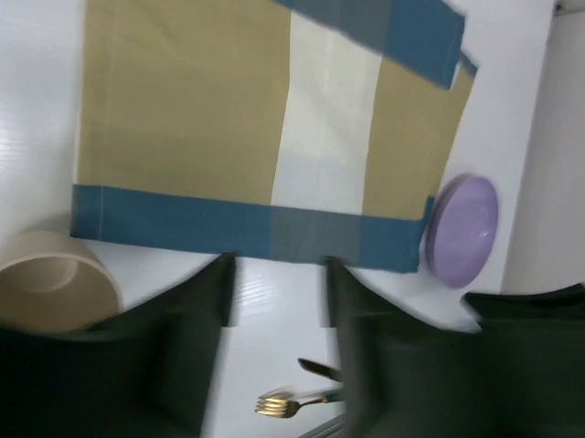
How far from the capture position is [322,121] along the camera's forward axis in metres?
0.40

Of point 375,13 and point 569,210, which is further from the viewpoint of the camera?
point 569,210

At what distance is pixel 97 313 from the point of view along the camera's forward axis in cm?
24.4

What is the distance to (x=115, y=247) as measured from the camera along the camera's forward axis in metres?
0.30

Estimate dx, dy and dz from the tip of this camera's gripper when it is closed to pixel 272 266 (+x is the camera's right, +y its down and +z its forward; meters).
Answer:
(-0.016, 0.034, 0.258)

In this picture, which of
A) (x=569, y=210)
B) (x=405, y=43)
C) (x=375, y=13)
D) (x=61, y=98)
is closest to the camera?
(x=61, y=98)

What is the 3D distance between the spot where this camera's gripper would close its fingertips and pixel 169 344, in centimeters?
7.5

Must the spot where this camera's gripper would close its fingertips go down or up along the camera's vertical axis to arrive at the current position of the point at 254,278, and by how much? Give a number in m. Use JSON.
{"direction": "down", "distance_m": 0.046}

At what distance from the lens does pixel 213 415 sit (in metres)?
0.41

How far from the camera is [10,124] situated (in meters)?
0.25

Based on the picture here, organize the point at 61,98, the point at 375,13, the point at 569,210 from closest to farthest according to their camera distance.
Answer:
the point at 61,98 → the point at 375,13 → the point at 569,210

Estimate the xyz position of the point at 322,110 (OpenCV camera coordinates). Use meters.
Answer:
(0.033, -0.124, 0.400)

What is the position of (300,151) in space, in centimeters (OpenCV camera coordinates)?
(0.8, -7.8, 39.3)

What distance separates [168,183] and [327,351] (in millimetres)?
321

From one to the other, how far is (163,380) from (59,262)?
26.1cm

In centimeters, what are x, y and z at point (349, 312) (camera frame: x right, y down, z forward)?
(1.4, 2.2, 8.9)

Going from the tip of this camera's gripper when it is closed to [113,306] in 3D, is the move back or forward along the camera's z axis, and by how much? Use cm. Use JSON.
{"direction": "forward", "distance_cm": 7.9}

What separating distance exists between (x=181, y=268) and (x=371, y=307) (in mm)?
286

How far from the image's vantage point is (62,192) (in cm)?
27.3

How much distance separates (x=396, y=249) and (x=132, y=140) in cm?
38.6

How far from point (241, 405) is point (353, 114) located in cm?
37.3

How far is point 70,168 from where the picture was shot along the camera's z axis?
27.3cm

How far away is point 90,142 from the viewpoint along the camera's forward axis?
277mm

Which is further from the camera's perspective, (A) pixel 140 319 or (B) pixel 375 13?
(B) pixel 375 13

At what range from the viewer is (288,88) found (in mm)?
369

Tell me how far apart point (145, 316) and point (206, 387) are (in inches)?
1.59

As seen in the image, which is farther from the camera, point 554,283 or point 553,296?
point 554,283
